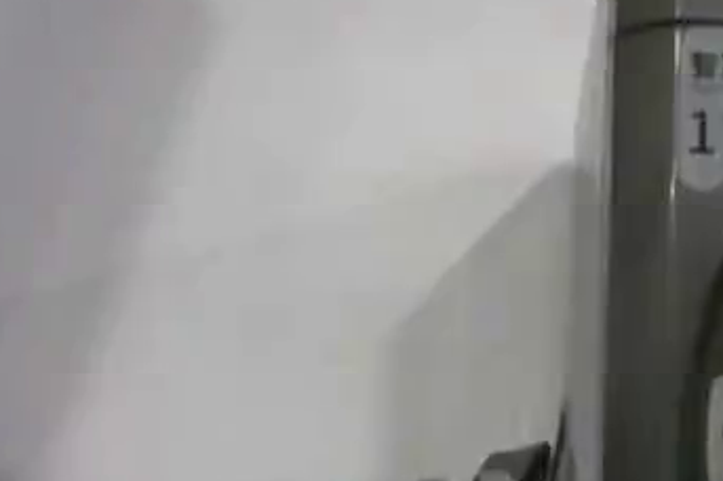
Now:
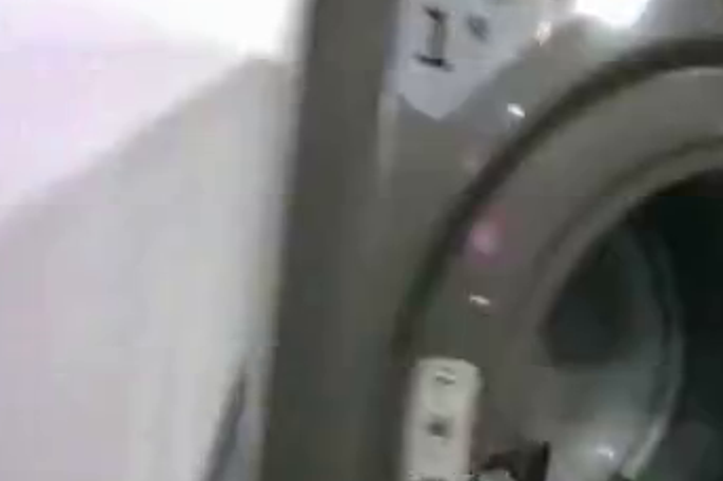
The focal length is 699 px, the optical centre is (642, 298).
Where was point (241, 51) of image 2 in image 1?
[553, 158]
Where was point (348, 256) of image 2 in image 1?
[655, 303]
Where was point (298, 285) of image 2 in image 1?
[621, 329]
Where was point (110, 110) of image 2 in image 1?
[467, 227]
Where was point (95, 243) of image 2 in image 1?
[463, 327]
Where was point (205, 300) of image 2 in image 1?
[538, 365]
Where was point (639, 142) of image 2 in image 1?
out of view
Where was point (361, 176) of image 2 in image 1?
[658, 243]
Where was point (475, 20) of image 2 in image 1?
out of view
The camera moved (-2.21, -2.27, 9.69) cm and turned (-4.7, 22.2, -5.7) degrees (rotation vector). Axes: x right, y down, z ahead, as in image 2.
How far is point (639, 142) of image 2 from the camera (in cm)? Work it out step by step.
Same point in image 1: out of view, so can't triangulate
Depth ~ 46.9 cm
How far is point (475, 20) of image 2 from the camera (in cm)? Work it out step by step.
Same point in image 1: out of view, so can't triangulate
Depth ~ 39.9 cm
